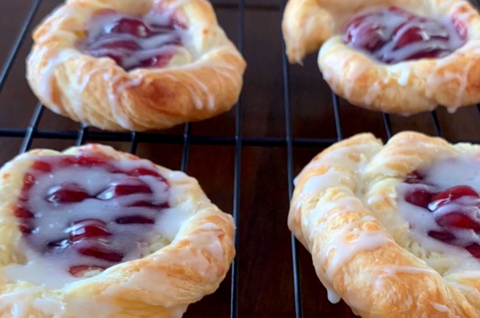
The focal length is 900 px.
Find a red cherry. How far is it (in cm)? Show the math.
Location: (123, 191)
Opposite edges: (97, 196), (149, 186)
Apparent span = √((149 − 97)² + (196 − 186)²) = 53 px
Actual span ≈ 1.8 cm
Depth = focal length × actual span ÷ apparent span = 900 × 1.8 ÷ 53 = 30.6 cm
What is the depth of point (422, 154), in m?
0.322
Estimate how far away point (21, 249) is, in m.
0.283
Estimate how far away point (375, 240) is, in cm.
28.4
